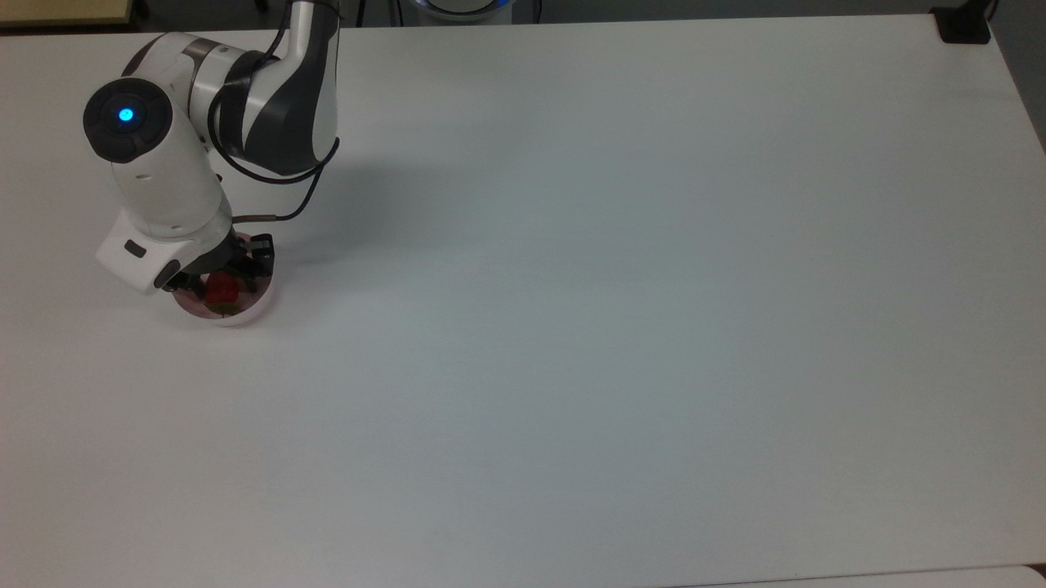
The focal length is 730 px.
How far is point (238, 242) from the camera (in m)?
0.796
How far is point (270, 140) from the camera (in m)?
0.648
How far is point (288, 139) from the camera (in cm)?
64.4
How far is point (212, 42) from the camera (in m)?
0.660
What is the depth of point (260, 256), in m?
0.830
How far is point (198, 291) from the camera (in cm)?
86.8
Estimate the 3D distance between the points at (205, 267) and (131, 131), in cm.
21.5
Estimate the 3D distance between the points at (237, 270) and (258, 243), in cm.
4.1
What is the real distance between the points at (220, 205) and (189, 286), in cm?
19.1
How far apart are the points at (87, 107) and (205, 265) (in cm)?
21.6
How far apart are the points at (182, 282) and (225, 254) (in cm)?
11.5
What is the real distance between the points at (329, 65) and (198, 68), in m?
0.111
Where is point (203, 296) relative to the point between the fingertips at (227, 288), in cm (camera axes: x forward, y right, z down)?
-1.9, -2.2, 0.9
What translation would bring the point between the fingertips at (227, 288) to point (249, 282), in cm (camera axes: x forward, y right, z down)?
-2.6, 3.7, -0.8
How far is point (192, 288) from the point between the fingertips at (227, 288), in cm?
5.4
